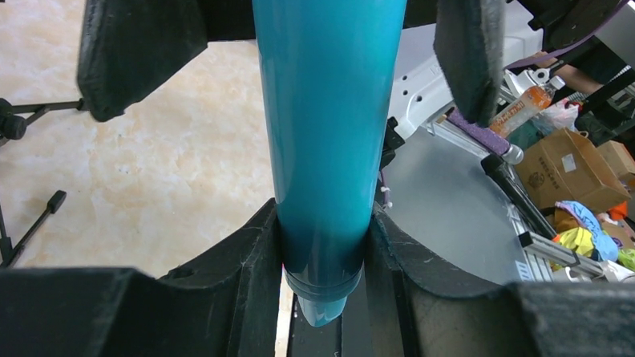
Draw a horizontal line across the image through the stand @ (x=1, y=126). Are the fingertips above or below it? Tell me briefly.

In the image, the fingertips are below the stand @ (x=1, y=126).

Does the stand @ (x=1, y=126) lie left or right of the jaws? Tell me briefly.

Easy: left.

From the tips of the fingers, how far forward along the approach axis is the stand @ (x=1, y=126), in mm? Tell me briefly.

133 millimeters ahead.

